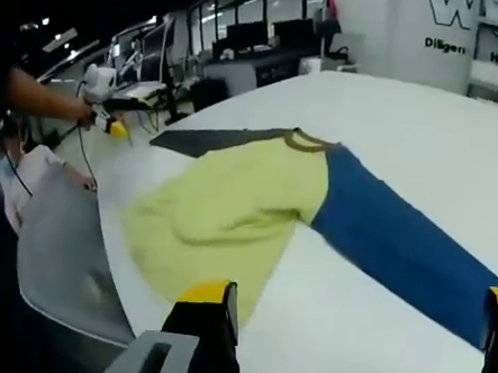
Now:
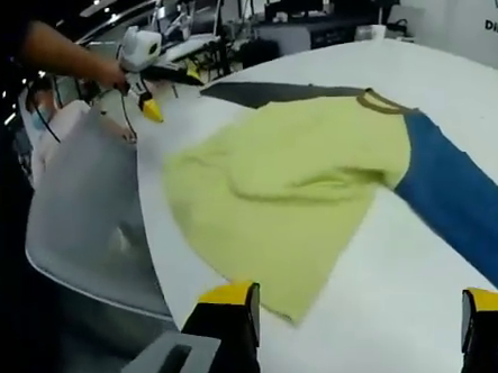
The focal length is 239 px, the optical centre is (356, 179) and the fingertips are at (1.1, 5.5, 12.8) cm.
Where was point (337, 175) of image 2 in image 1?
[259, 217]
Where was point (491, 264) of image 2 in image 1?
[405, 282]
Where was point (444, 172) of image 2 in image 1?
[358, 203]
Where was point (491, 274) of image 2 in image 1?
[404, 292]
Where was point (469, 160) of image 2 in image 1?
[386, 187]
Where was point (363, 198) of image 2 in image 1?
[282, 235]
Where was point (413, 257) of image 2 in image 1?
[327, 283]
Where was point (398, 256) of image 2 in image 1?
[314, 283]
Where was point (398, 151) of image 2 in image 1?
[316, 187]
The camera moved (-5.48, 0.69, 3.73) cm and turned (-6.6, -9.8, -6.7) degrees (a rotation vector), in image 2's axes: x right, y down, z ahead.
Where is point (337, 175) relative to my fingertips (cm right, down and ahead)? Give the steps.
Match in image 1: (259, 217)
Lens distortion: too large to triangulate
Estimated depth ≈ 28.1 cm
Right of the camera = (x − centre x) × depth / focal length = (337 − 356) × 28.1 / 239 = -2.2 cm
Down from the camera = (y − centre y) × depth / focal length = (175 − 179) × 28.1 / 239 = -0.5 cm
From the fingertips = (right, down, depth) − fingertips = (-2.2, -0.5, 28.1) − (1.1, 5.5, 12.8) = (-3.3, -6.0, 15.3) cm
Between the fingers? no
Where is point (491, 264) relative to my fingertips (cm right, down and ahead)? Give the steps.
Match in image 1: (405, 282)
Lens distortion: too large to triangulate
Estimated depth ≈ 20.2 cm
Right of the camera ≈ 13.6 cm
Down from the camera ≈ 8.5 cm
From the fingertips = (right, down, depth) − fingertips = (13.6, 8.5, 20.2) − (1.1, 5.5, 12.8) = (12.5, 3.0, 7.4) cm
Between the fingers? no
